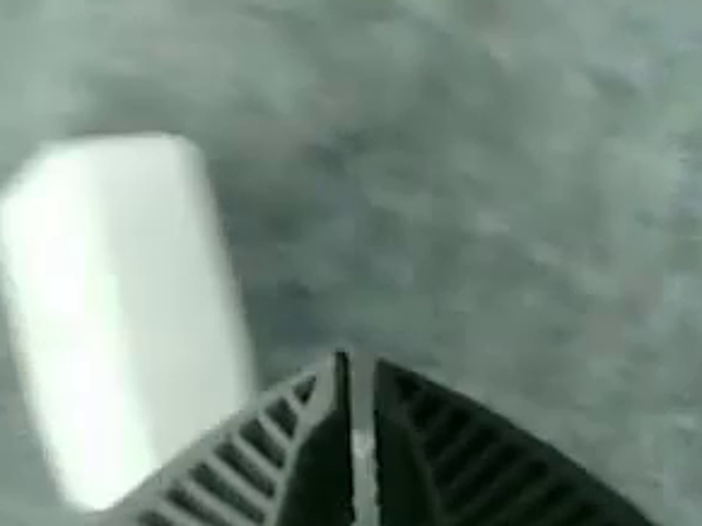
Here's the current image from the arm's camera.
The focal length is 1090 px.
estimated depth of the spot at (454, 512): 4.0 inches
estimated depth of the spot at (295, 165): 7.2 inches
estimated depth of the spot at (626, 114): 7.0 inches
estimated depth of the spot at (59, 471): 7.0 inches
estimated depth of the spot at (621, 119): 7.0 inches
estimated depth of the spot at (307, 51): 7.3 inches
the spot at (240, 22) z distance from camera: 7.4 inches
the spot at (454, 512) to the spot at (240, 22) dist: 4.4 inches
